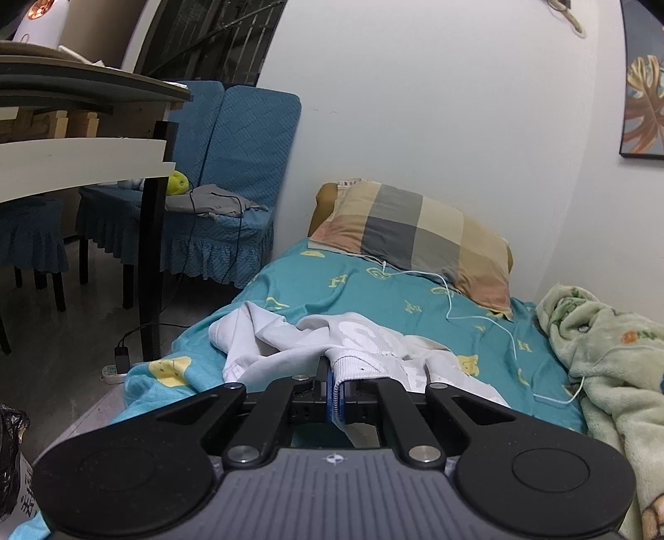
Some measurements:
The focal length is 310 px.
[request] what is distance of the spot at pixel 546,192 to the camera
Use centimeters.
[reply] 112.7 centimeters
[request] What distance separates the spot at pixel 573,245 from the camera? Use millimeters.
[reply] 1088 millimeters
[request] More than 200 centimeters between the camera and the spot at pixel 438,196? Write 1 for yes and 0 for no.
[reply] 0
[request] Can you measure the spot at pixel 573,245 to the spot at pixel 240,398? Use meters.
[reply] 1.502 meters
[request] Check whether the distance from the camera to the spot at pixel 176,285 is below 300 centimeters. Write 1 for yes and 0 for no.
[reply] 1
